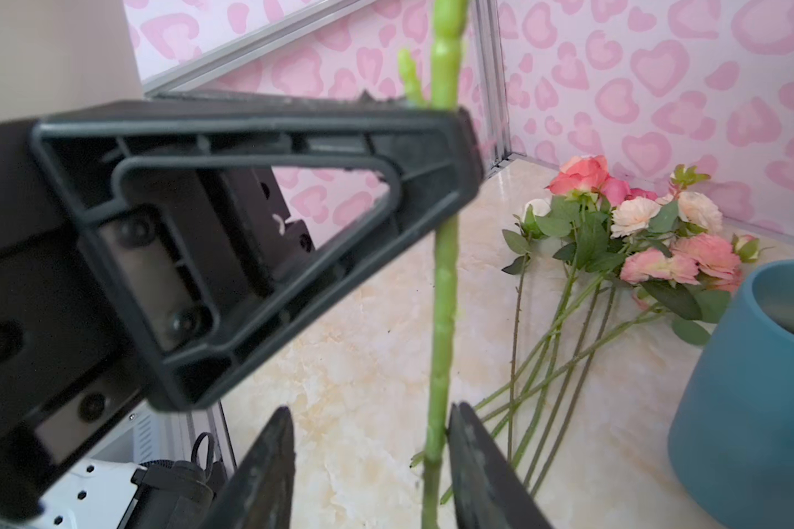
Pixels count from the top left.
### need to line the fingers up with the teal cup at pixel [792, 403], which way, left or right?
right

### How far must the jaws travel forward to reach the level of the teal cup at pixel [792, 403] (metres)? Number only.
0.081

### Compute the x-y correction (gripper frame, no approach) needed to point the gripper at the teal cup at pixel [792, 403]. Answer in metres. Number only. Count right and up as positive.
(0.246, -0.101)

